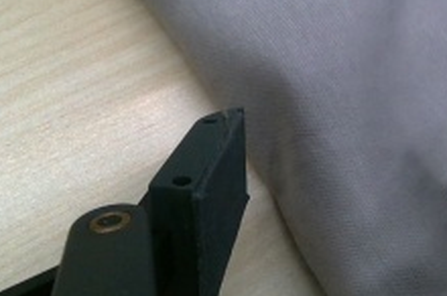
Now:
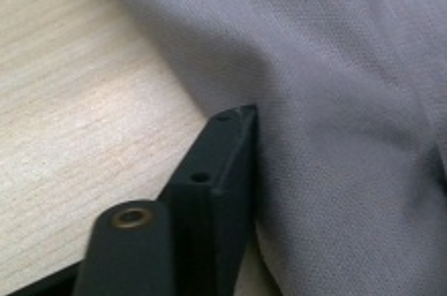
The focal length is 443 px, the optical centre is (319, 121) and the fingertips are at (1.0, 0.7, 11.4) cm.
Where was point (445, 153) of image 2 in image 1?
out of view
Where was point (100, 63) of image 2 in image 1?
[148, 73]
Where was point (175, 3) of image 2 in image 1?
[223, 27]
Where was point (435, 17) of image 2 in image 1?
out of view
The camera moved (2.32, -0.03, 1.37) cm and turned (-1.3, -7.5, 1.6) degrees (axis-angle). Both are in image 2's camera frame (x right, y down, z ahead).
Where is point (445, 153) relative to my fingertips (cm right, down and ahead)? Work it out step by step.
Same point in image 1: out of view, so can't triangulate
Depth by eye ≈ 10.0 cm
Right of the camera = (x − centre x) × depth / focal length = (445 − 319) × 10.0 / 443 = 2.8 cm
Down from the camera = (y − centre y) × depth / focal length = (153 − 121) × 10.0 / 443 = 0.7 cm
Offset = (right, down, depth) − fingertips = (2.8, 0.7, 10.0) − (1.0, 0.7, 11.4) = (1.8, 0.0, -1.4) cm
Between the fingers? yes
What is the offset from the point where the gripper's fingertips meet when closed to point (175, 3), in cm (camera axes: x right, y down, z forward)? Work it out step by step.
Same point in image 1: (223, 27)
Lens distortion: small
With the camera's turn undone = (223, 27) rotated by (1.3, 7.5, -1.6) degrees = (279, 20)
Shift in x = 279 − 175 = 104 px
Pixels from centre = 279 − 319 = -40 px
Depth = (focal length × move right − pixels from centre × move ahead) / shift = (443 × 2.32 − (-40) × 1.37) / 104 = (1027.76 − (-54.8)) / 104 = 1082.56 / 104 = 10.4 cm
Right of the camera = (x − centre x) × depth / focal length = (175 − 319) × 10.4 / 443 = -3.4 cm
Down from the camera = (y − centre y) × depth / focal length = (3 − 121) × 10.4 / 443 = -2.8 cm
Offset = (right, down, depth) − fingertips = (-3.4, -2.8, 10.4) − (1.0, 0.7, 11.4) = (-4.4, -3.5, -1.0) cm
Between the fingers? no
